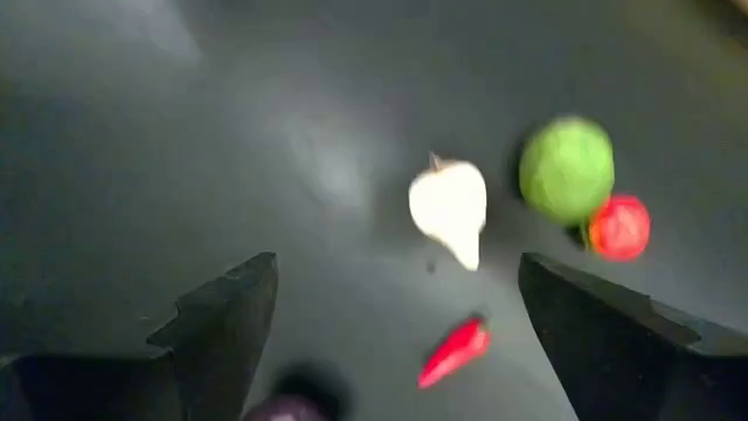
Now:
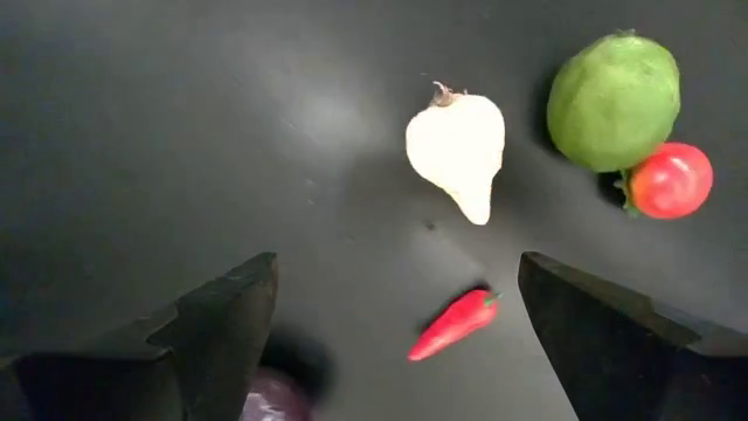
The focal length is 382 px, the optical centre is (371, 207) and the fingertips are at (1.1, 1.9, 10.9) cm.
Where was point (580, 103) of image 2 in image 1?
[541, 172]
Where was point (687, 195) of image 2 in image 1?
[631, 241]
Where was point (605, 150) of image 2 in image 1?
[565, 206]
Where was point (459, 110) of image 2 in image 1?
[449, 176]
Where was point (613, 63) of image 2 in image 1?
[562, 143]
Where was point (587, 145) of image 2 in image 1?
[550, 203]
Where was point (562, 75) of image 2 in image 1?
[527, 149]
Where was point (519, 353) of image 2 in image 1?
[514, 377]
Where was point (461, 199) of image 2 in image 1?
[454, 248]
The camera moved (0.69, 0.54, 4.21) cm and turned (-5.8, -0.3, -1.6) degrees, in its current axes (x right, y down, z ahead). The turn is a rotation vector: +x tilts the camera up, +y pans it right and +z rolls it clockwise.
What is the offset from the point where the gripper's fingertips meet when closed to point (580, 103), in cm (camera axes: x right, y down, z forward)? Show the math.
Same point in image 1: (541, 172)
Lens distortion: small
Without the rotation = (541, 172) rotated by (5.8, 0.3, 1.6) degrees = (547, 137)
Disparity in y = 137 - 103 = 34 px
Pixels from centre = 137 - 207 = -70 px
Depth = (focal length · move down - pixels from centre · move ahead) / disparity = (382 · 0.54 - (-70) · 4.21) / 34 = (206.28 - (-294.7)) / 34 = 500.98 / 34 = 14.7 cm
Right of the camera = (x - centre x) · depth / focal length = (580 - 371) · 14.7 / 382 = 8.0 cm
Down from the camera = (y - centre y) · depth / focal length = (103 - 207) · 14.7 / 382 = -4.0 cm
Offset = (right, down, depth) - fingertips = (8.0, -4.0, 14.7) - (1.1, 1.9, 10.9) = (6.9, -5.9, 3.8) cm
Is that point where the fingertips would close? no
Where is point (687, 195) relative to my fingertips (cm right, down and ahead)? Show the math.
Same point in image 1: (631, 241)
Lens distortion: small
Without the rotation = (631, 241) rotated by (5.8, 0.3, 1.6) degrees = (632, 210)
Disparity in x = 632 - 687 = -55 px
Pixels from centre = 632 - 371 = 261 px
Depth = (focal length · move right - pixels from centre · move ahead) / disparity = (382 · 0.69 - 261 · 4.21) / (-55) = (263.58 - 1098.81) / (-55) = -835.23 / (-55) = 15.2 cm
Right of the camera ≈ 12.8 cm
Down from the camera ≈ -0.5 cm
Offset = (right, down, depth) - fingertips = (12.8, -0.5, 15.2) - (1.1, 1.9, 10.9) = (11.7, -2.4, 4.3) cm
Is that point where the fingertips would close? no
